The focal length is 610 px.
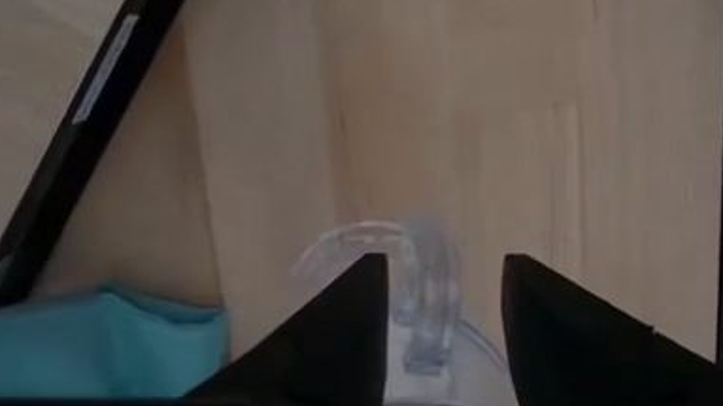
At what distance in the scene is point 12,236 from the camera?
0.614ft

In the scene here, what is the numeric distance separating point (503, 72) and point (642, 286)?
10.5cm

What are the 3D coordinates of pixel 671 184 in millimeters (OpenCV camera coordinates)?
(121, -7, 231)

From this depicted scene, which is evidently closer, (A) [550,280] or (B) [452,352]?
(A) [550,280]

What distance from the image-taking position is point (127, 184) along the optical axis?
0.227 metres

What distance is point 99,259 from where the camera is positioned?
233mm

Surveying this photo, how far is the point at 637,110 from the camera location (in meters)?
0.224

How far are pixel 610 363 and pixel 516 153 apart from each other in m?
0.167

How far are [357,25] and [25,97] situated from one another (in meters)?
0.106

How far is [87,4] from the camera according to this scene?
0.170 metres

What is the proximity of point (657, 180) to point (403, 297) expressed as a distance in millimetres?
109

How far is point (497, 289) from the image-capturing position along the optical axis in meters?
0.240

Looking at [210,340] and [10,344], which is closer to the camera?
[10,344]

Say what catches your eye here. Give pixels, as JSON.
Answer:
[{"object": "clear cup", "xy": [404, 308]}]

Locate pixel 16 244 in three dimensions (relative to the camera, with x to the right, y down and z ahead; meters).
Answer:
(-0.104, 0.012, 0.190)

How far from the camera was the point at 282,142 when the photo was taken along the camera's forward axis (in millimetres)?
224

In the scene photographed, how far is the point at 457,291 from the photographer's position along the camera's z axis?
23.9cm

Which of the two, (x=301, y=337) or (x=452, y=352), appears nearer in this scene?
(x=301, y=337)
